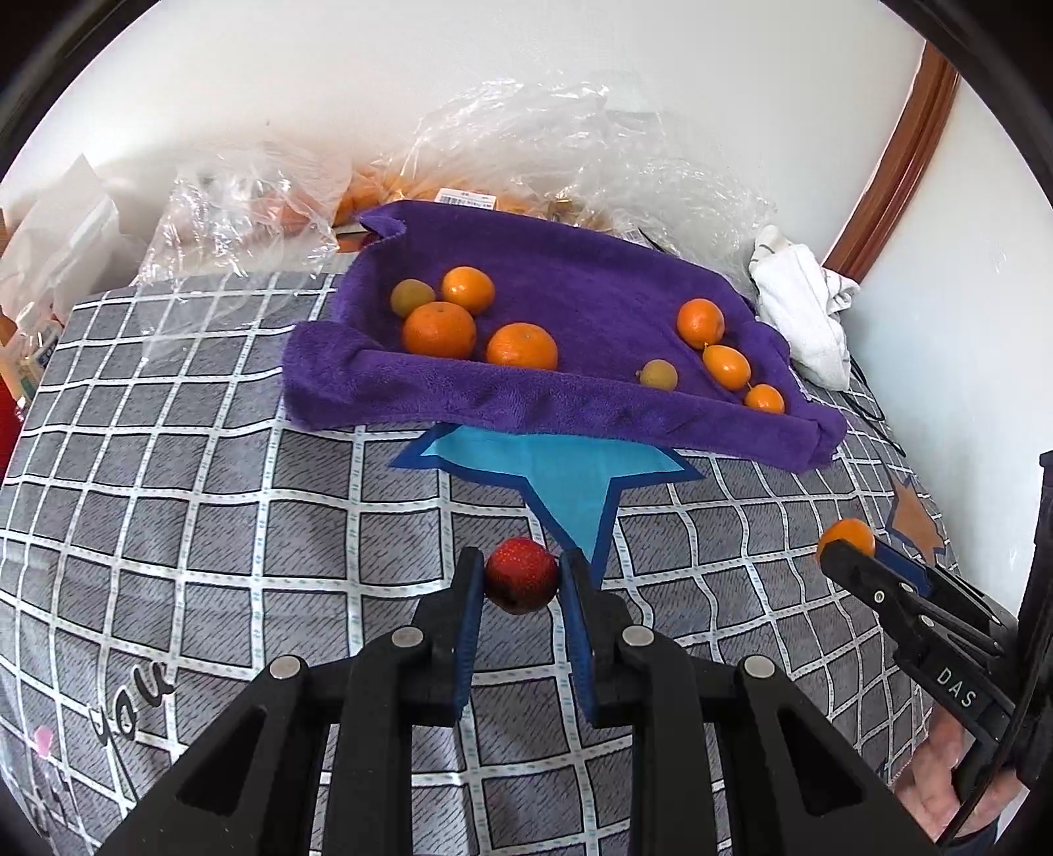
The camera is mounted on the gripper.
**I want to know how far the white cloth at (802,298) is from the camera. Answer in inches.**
13.3in

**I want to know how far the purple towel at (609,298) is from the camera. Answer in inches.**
12.4in

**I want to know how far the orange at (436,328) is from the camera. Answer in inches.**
7.9in

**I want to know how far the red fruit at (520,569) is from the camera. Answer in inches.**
4.3in

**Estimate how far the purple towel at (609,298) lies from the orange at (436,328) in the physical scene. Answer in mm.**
176mm

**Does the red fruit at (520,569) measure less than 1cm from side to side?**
Nope

